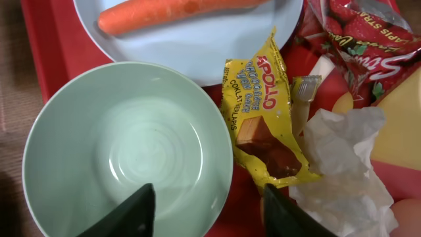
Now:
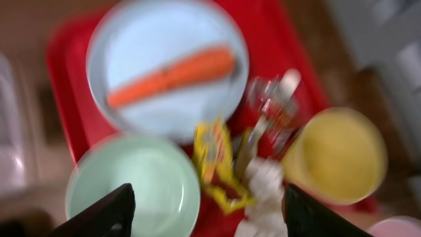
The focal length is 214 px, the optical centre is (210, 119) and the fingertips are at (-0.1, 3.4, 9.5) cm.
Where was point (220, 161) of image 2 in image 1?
[268, 108]
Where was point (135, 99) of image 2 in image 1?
[139, 23]
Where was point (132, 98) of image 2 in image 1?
[135, 21]
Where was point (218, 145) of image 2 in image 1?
[266, 83]
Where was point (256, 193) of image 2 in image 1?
[321, 164]
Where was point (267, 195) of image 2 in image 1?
[343, 168]
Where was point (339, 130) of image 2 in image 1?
out of view
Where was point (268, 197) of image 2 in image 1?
[345, 170]
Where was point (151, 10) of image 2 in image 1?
out of view
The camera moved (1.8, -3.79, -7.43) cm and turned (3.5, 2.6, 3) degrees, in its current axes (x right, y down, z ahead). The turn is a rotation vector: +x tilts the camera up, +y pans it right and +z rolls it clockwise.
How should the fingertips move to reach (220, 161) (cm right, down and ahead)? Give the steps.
Same point in image 1: (268, 108)
Lens distortion: small
With the camera's turn undone = (268, 108) rotated by (-3.5, -2.6, -3) degrees = (257, 118)
Disparity in y = 118 - 161 = -43 px
Pixels from centre = 118 - 119 = -1 px
Depth = (focal length * move down - pixels from centre * move ahead) / disparity = (214 * (-3.79) - (-1) * (-7.43)) / (-43) = (-811.06 - 7.43) / (-43) = -818.49 / (-43) = 19.0 cm
Right of the camera = (x - centre x) * depth / focal length = (220 - 210) * 19.0 / 214 = 0.9 cm
Down from the camera = (y - centre y) * depth / focal length = (161 - 119) * 19.0 / 214 = 3.7 cm
From the fingertips = (right, down, depth) - fingertips = (0.9, 3.7, 19.0) - (-0.1, 3.4, 9.5) = (1.0, 0.3, 9.5) cm
Between the fingers? no
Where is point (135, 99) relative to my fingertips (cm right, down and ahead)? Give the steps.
Same point in image 1: (139, 23)
Lens distortion: small
With the camera's turn undone = (139, 23) rotated by (-3.5, -2.6, -3) degrees = (125, 41)
Disparity in y = 41 - 99 = -58 px
Pixels from centre = 41 - 119 = -78 px
Depth = (focal length * move down - pixels from centre * move ahead) / disparity = (214 * (-3.79) - (-78) * (-7.43)) / (-58) = (-811.06 - 579.54) / (-58) = -1390.6 / (-58) = 24.0 cm
Right of the camera = (x - centre x) * depth / focal length = (135 - 210) * 24.0 / 214 = -8.4 cm
Down from the camera = (y - centre y) * depth / focal length = (99 - 119) * 24.0 / 214 = -2.2 cm
From the fingertips = (right, down, depth) - fingertips = (-8.4, -2.2, 24.0) - (-0.1, 3.4, 9.5) = (-8.3, -5.6, 14.5) cm
Between the fingers? no
